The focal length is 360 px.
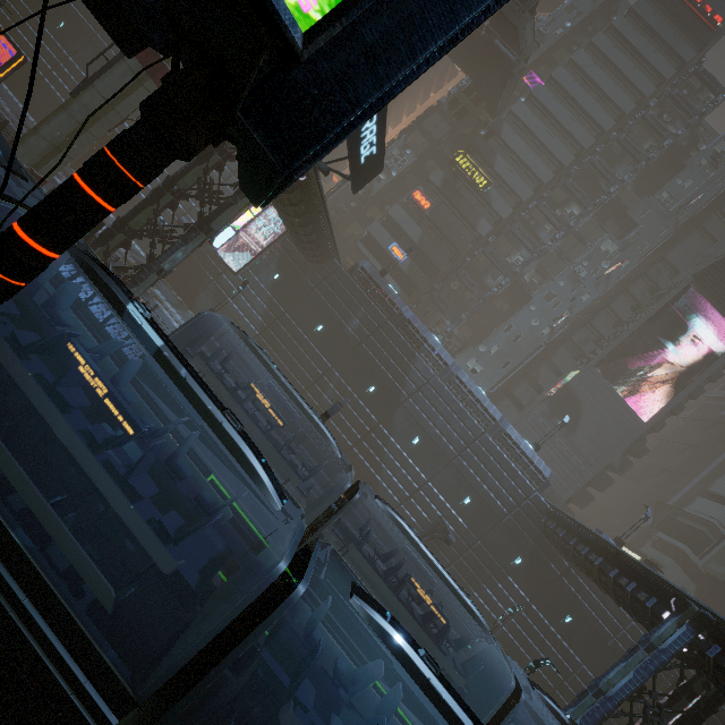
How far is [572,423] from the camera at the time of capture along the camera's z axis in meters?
39.7

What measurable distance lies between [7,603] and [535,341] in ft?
147

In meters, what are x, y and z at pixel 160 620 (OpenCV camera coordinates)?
(-3.99, 5.09, 7.16)

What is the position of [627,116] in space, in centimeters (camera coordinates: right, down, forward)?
(3142, -2927, 4306)

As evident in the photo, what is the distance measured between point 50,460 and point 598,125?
54136mm

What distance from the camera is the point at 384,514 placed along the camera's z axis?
95.2 ft

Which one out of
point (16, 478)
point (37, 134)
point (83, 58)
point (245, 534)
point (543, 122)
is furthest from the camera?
point (543, 122)

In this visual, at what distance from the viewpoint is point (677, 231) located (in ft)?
143

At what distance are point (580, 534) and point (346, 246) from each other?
3554cm

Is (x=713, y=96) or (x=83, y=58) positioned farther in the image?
(x=713, y=96)

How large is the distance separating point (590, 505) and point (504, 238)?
52.3 m

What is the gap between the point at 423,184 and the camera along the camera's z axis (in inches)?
1703

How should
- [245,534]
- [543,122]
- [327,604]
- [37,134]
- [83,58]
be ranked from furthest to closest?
[543,122] > [83,58] > [37,134] > [245,534] > [327,604]

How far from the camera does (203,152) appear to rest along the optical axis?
16844 millimetres

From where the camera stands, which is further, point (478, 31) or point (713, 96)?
point (713, 96)

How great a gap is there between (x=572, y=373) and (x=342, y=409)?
46207 mm

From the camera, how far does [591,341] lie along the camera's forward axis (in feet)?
143

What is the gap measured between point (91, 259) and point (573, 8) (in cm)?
6129

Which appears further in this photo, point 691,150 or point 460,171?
point 691,150

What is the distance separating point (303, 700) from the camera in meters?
5.65

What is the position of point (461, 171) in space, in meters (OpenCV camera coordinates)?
(10.91, -21.01, 39.91)

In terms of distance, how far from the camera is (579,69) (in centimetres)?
4075

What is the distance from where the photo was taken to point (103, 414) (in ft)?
23.5
